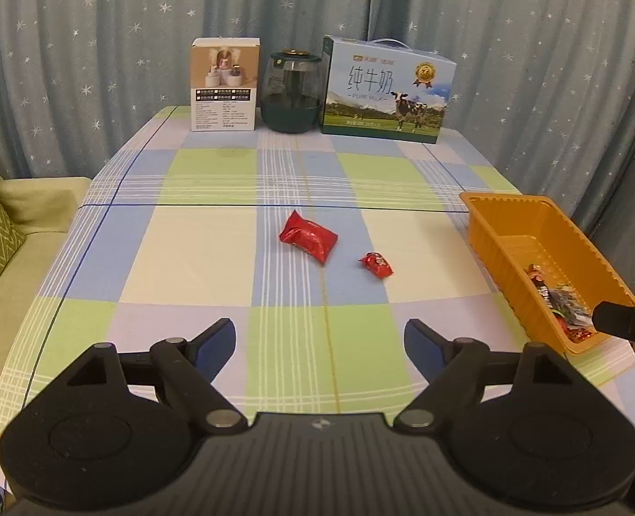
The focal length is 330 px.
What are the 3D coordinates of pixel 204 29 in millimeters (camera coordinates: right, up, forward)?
(-282, 559, 638)

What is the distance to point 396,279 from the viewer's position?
0.380 metres

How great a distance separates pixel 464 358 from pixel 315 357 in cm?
22.3

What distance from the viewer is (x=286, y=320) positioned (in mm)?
323

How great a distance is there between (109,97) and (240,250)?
74.4 centimetres

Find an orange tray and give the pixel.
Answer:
(493, 229)

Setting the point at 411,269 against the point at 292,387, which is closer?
the point at 292,387

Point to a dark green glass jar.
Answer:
(290,92)

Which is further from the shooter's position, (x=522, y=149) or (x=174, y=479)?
(x=522, y=149)

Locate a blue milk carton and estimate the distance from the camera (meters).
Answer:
(387,90), 0.605 meters

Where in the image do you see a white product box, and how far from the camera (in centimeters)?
(224,86), 55.8 centimeters

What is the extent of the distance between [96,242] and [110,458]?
0.404 meters

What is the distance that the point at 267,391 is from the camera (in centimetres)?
26.5

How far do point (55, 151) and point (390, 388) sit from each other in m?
1.158

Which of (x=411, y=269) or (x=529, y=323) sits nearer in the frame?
(x=529, y=323)

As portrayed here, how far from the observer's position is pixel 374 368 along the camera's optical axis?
0.292 meters

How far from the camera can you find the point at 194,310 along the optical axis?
315 millimetres

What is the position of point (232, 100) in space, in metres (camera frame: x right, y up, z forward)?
(-0.168, 0.307, 0.581)

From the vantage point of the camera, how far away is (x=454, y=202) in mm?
521

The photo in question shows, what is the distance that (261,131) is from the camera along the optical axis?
63.2cm

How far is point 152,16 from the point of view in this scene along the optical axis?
58.1 cm
